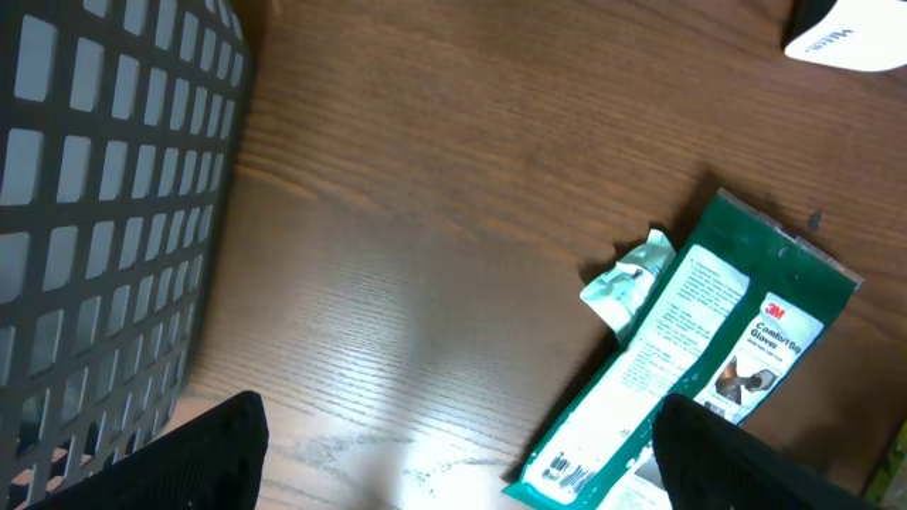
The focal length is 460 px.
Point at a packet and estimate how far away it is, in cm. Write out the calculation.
Pixel: (615, 295)
Edge pixels: (600, 316), (674, 250)
Apparent span = √((674 − 600)² + (316 − 250)²) = 99 px
Real span ≈ 7.7 cm
Distance from the camera = focal length × real span / apparent span = 460 × 7.7 / 99 = 35.8 cm
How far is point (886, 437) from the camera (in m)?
0.410
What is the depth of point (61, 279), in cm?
18.8
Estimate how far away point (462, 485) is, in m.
0.408
